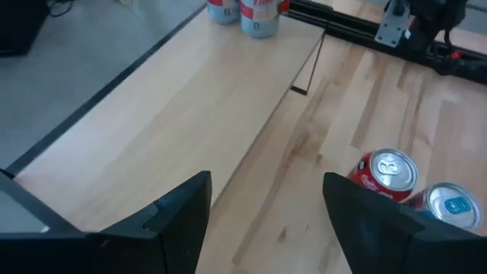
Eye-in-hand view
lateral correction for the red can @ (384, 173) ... Right
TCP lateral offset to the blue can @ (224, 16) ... 4.4 centimetres left
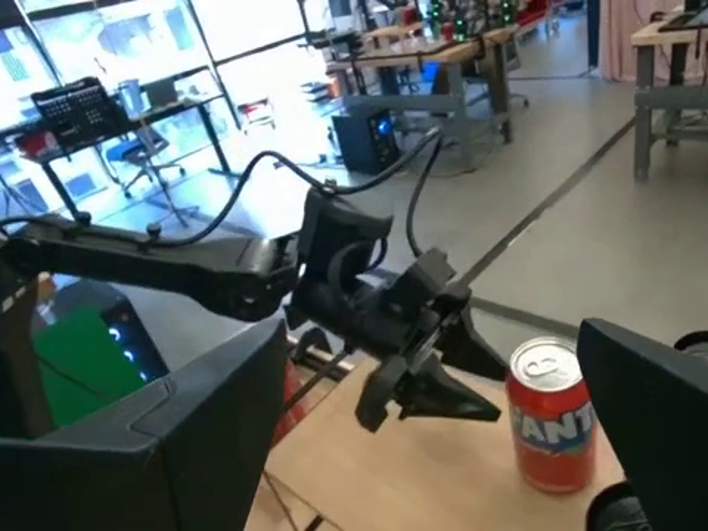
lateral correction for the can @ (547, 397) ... Right
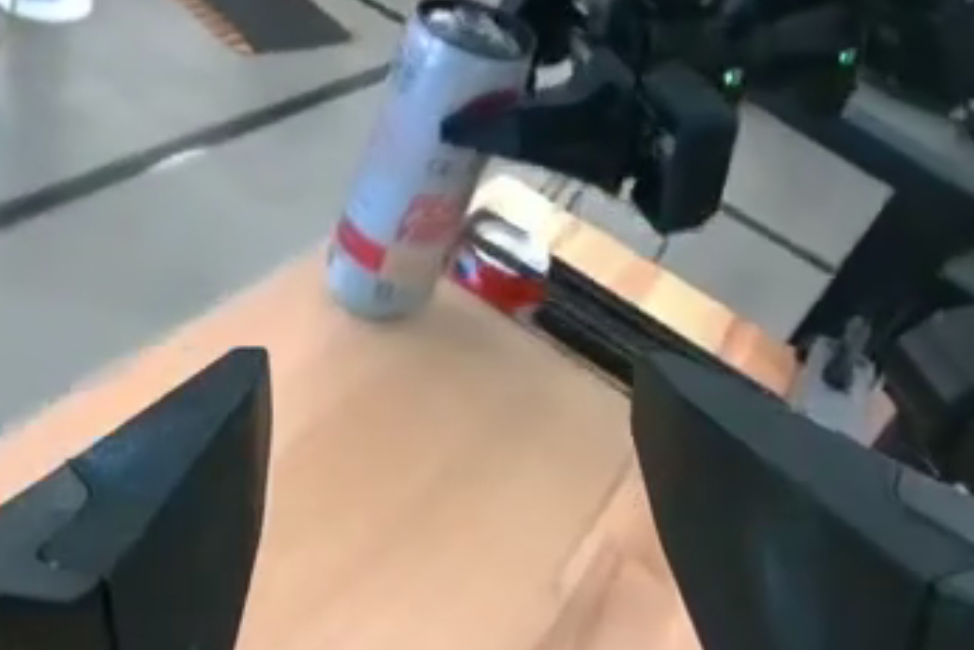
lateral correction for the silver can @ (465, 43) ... Right
